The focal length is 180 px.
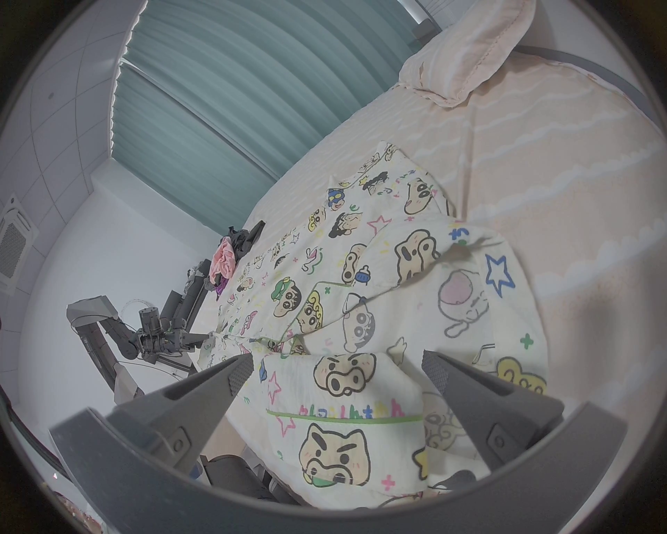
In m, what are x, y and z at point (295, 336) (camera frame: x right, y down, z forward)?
(-0.044, 0.080, 0.199)

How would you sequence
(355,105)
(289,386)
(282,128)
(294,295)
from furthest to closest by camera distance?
(282,128)
(355,105)
(294,295)
(289,386)

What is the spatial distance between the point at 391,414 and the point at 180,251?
299.2 cm

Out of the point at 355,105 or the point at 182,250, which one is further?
the point at 182,250

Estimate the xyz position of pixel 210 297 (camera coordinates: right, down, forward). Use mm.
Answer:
(-714, 173, 909)

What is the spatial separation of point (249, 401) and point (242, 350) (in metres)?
0.096

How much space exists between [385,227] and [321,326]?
0.120m

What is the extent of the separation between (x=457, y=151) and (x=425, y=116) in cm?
17.6

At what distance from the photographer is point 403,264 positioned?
130 millimetres

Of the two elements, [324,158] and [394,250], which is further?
[324,158]

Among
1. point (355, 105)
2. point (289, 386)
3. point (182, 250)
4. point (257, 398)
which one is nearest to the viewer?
point (289, 386)

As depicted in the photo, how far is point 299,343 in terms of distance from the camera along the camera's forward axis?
0.191 meters

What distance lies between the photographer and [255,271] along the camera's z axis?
1.448 ft

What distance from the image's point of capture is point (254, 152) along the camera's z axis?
4.699 ft

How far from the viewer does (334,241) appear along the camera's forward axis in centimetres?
24.6

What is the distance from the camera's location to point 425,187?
0.156 meters

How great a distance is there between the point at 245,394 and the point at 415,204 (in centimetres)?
30.3

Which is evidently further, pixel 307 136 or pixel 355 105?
pixel 307 136

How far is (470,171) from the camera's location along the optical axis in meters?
0.147

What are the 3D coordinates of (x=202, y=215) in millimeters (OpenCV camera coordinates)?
(-1874, -737, 2152)

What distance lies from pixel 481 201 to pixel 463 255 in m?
0.068

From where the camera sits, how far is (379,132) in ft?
1.236

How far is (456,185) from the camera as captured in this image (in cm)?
15.1
